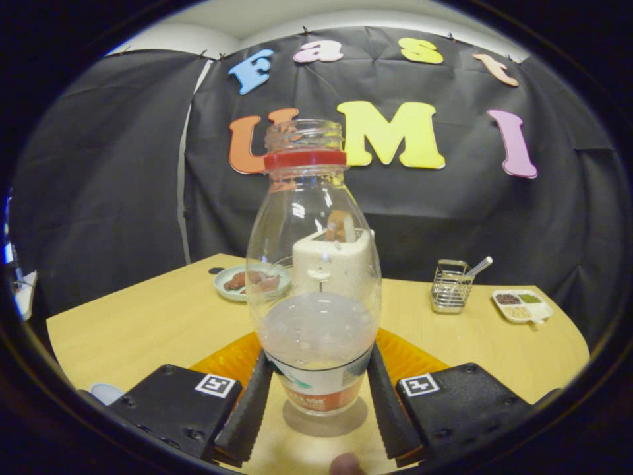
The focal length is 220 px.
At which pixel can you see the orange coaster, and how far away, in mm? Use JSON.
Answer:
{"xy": [230, 359], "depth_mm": 93}

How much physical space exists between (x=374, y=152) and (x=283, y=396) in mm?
699

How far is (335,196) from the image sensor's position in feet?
0.285

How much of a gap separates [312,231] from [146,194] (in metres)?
1.051

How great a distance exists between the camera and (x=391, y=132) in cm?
57.2

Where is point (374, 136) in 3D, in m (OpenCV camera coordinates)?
(0.179, -0.367, 0.595)

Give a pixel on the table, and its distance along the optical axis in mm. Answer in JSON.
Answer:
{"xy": [154, 323], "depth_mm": 322}

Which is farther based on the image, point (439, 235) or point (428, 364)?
point (439, 235)

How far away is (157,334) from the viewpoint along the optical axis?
0.290 m

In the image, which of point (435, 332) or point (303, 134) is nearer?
point (303, 134)

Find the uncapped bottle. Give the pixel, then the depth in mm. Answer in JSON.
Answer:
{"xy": [312, 276], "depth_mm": 81}

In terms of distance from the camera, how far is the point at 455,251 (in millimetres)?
536

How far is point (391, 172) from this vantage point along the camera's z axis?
1.926 feet

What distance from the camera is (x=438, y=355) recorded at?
0.238m

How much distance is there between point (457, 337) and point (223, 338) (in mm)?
395

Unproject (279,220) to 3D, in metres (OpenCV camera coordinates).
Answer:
(-0.015, -0.008, 0.086)

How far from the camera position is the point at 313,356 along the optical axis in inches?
3.37

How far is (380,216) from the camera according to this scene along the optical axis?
611 mm

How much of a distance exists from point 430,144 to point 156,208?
44.70 inches
